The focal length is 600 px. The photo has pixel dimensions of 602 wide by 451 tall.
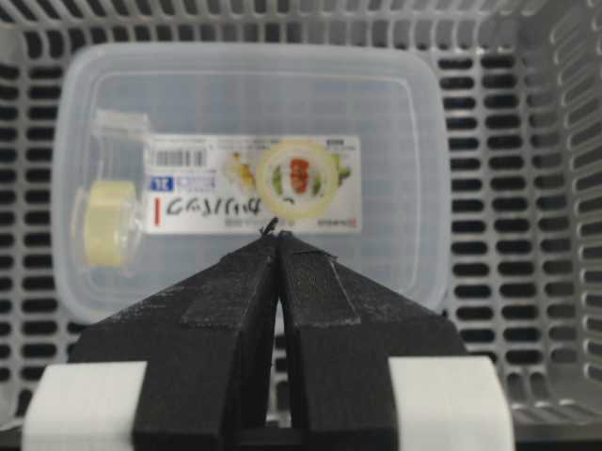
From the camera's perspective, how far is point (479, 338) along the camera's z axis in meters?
0.387

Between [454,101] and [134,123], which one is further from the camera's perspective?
[454,101]

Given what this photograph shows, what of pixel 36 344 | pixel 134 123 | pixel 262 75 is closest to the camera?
pixel 134 123

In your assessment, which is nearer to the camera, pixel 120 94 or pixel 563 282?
pixel 120 94

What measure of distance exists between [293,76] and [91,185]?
0.400 ft

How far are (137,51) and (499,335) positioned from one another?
0.279 m

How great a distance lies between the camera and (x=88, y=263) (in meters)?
0.287

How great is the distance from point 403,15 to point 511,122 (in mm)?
104

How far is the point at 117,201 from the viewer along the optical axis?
0.926ft

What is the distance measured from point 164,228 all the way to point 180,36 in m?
0.160

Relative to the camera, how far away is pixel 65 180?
304 mm

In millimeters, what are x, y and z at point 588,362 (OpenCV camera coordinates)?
(180, 85, 359)

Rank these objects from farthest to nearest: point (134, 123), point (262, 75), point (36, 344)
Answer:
point (36, 344) → point (262, 75) → point (134, 123)

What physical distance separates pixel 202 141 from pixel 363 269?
0.358ft

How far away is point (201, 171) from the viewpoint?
31.8 centimetres

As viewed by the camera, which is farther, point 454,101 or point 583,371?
point 454,101

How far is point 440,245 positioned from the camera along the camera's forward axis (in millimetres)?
315

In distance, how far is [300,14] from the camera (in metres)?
0.396

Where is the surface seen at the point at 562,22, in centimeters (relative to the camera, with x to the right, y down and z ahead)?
(17.2, -12.6, 37.5)

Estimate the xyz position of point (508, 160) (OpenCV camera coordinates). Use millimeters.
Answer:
(148, -42, 405)

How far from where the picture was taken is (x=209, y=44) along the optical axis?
0.330m

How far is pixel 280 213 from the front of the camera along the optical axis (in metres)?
0.315

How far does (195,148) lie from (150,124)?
2.8 cm
